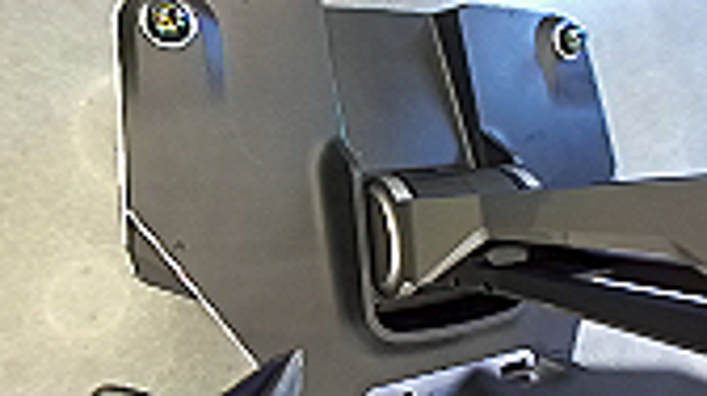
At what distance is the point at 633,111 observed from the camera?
1033 millimetres

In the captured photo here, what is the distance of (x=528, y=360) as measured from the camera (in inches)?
18.69

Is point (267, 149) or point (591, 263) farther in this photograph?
point (267, 149)

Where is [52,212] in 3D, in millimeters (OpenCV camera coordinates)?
(-490, 24, 622)

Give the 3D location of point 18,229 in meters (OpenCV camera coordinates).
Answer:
(-0.533, 0.050, 0.607)

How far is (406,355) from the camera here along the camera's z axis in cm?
41.3

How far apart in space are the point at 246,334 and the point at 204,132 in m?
0.209

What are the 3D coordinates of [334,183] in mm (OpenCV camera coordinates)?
(-20, -16, 403)

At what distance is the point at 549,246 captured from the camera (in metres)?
0.288

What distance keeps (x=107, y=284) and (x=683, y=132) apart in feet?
4.833

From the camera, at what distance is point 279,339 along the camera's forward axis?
1.251ft

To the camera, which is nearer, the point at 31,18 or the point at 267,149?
the point at 267,149

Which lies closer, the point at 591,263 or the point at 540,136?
the point at 591,263

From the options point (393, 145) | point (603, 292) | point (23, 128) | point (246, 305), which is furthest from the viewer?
point (23, 128)

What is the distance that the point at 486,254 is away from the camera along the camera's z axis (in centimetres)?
30.7

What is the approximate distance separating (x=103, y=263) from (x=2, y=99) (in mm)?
301

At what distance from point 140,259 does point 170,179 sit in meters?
0.092

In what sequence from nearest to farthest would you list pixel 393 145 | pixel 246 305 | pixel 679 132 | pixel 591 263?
pixel 591 263 < pixel 246 305 < pixel 393 145 < pixel 679 132

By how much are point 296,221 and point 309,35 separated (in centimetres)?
21.7

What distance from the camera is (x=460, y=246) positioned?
0.304m

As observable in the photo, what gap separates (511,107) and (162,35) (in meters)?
0.439

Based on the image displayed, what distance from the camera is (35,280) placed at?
614 mm

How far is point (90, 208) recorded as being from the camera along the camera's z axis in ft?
2.089
